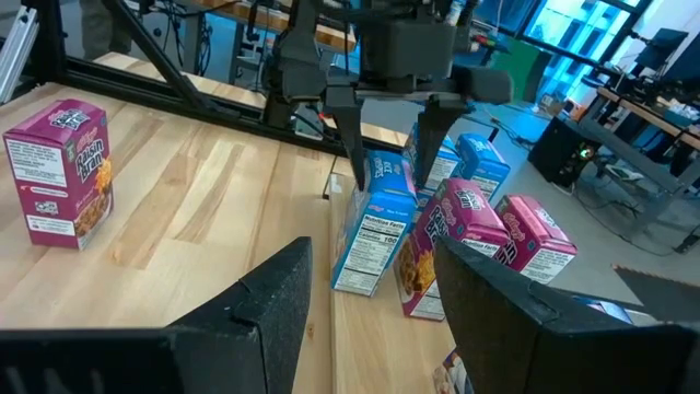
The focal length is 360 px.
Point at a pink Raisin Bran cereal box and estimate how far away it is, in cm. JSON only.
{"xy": [57, 146], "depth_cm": 27.9}
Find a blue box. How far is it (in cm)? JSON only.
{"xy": [482, 167], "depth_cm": 40.9}
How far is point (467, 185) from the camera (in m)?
0.329
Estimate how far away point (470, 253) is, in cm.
9.1
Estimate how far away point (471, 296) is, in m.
0.081
